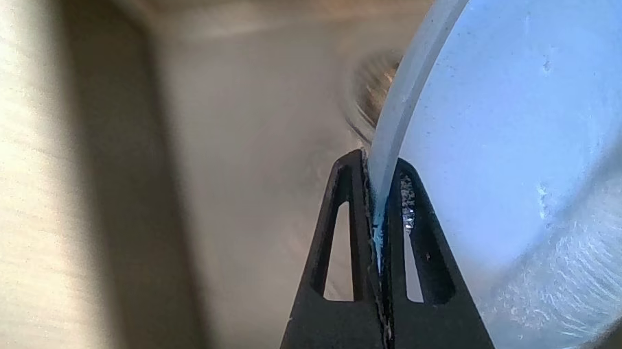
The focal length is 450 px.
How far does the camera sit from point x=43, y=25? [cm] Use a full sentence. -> As far as I can tell, point x=43, y=25 is 25.1 cm from the camera.
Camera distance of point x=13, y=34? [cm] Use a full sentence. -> In this image, the depth of point x=13, y=34 is roughly 24.7 cm.
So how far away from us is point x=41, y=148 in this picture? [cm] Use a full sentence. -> The range from the camera to point x=41, y=148 is 24.6 cm.
